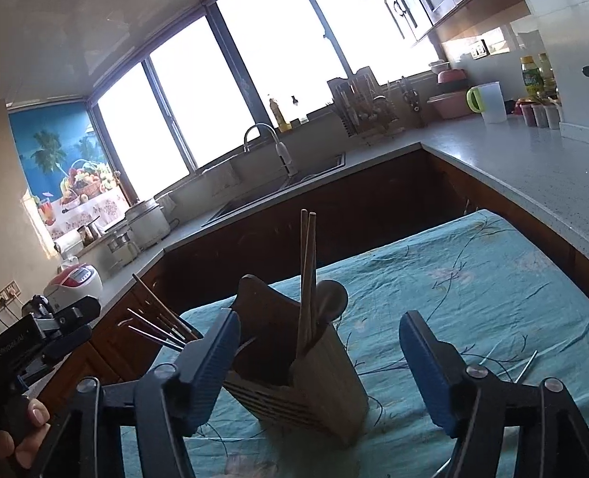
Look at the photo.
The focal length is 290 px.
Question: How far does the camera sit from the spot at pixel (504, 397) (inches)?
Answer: Looks like 2.2 in.

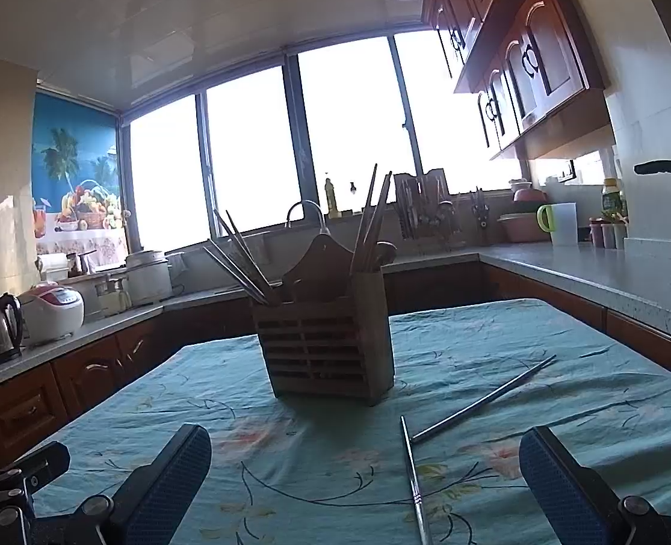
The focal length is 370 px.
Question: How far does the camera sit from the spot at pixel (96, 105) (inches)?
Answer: Looks like 81.0 in.

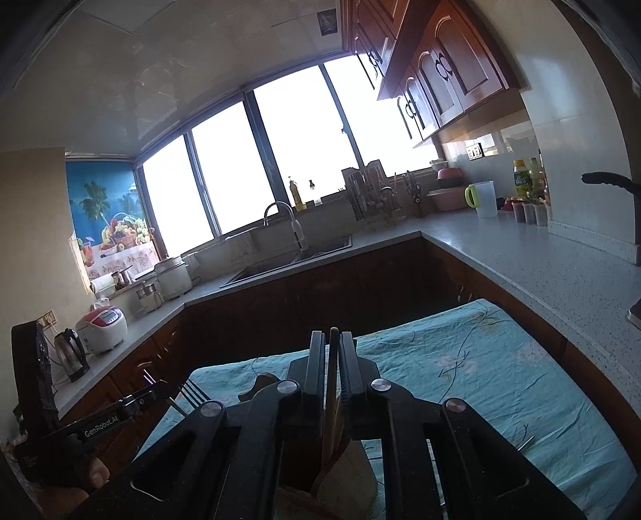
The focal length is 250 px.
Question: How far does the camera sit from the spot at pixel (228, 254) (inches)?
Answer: Looks like 71.4 in.

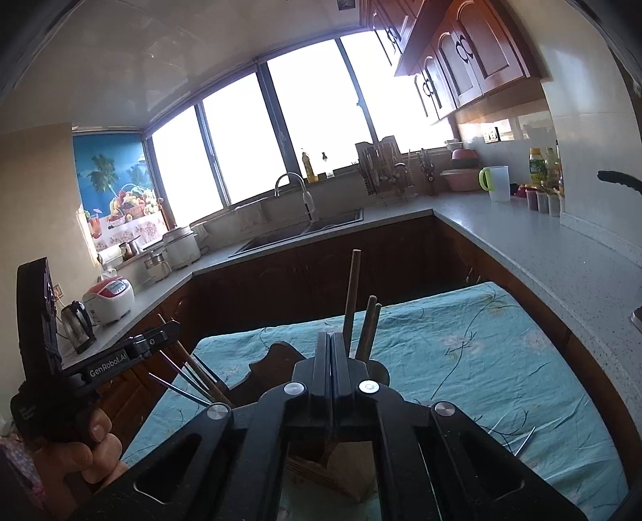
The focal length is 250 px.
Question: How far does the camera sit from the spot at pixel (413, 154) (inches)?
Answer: Looks like 52.3 in.

